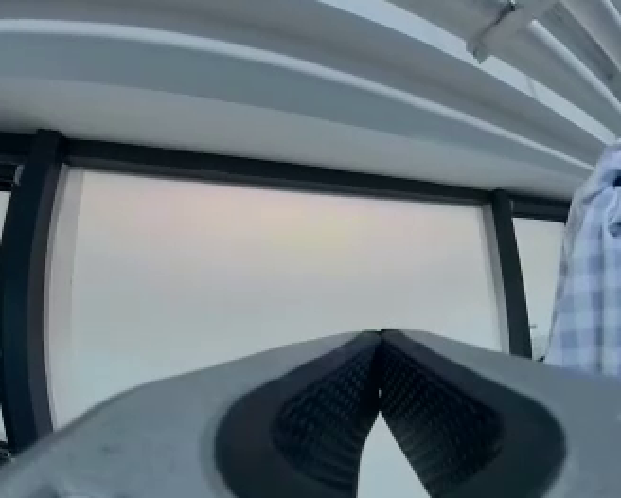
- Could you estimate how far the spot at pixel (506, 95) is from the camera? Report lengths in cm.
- Roughly 75.3 centimetres from the viewpoint.
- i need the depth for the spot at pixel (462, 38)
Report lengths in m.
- 0.517 metres.
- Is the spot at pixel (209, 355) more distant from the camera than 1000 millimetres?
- no
